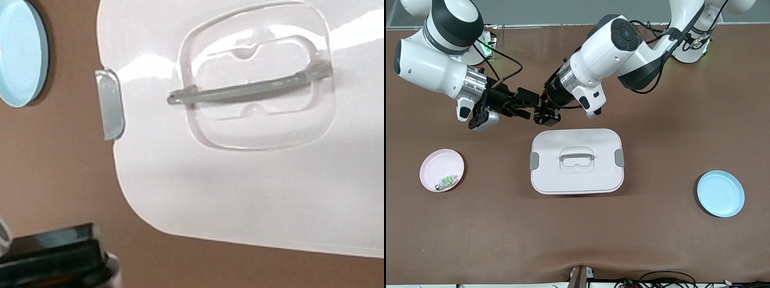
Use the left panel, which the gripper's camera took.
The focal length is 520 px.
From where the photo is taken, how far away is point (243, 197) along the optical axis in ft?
1.287

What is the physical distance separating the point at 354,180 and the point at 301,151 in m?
0.039

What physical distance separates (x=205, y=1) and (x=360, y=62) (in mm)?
128

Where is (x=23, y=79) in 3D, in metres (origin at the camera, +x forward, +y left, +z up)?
(0.851, 0.284, 0.108)

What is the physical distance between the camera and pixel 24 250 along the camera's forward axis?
0.170 metres

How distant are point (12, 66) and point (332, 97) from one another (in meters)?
0.680

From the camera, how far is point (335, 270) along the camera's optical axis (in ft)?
1.711

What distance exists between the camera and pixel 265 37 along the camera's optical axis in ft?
1.174

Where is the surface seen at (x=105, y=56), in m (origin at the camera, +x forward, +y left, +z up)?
(0.466, 0.079, 0.079)

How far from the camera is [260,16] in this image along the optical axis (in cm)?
35.8

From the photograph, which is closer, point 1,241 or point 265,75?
point 1,241

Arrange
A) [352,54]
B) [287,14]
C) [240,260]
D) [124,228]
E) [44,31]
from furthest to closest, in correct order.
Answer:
[44,31] → [124,228] → [240,260] → [287,14] → [352,54]

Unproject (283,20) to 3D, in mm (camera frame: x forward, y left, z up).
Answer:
(347, -59, 81)

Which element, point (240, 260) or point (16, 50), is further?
point (16, 50)

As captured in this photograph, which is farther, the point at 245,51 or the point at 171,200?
the point at 171,200

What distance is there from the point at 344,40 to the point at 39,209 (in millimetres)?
706

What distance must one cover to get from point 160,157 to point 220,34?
11.9 cm

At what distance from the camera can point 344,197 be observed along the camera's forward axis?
0.335 metres

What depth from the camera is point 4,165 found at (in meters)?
0.968

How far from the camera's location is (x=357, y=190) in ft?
1.076

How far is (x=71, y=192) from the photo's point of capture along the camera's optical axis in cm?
82.3

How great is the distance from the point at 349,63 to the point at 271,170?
0.308 feet

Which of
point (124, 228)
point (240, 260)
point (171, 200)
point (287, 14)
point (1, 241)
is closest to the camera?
point (1, 241)
